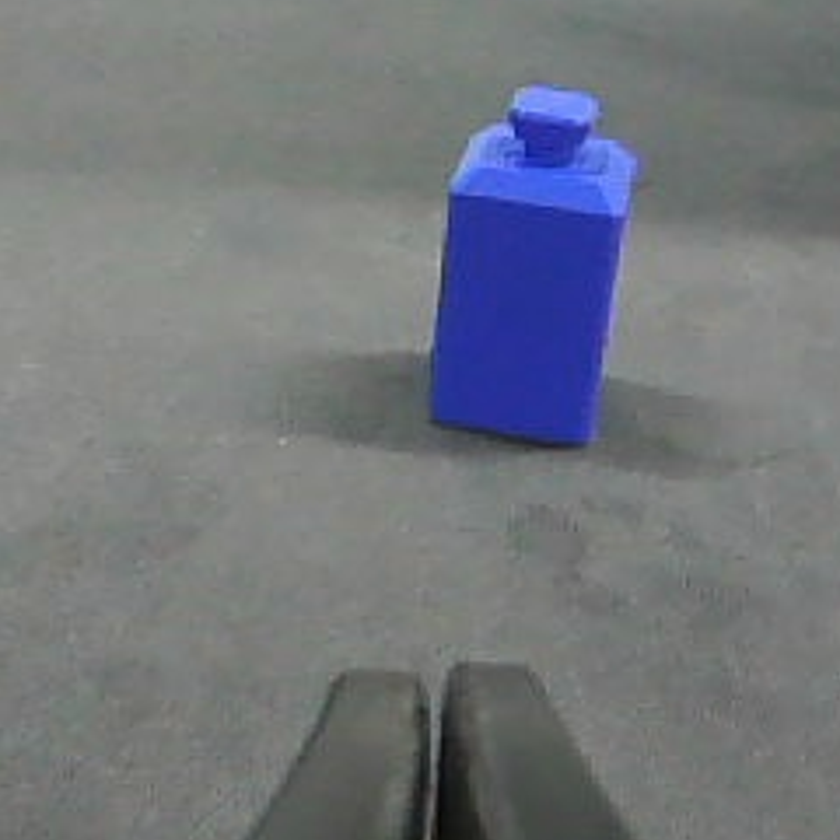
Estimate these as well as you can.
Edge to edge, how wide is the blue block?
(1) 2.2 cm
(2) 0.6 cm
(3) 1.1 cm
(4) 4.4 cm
4
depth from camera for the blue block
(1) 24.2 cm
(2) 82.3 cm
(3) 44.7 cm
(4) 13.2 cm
3
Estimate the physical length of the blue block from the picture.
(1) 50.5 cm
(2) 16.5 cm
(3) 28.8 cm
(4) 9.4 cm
4
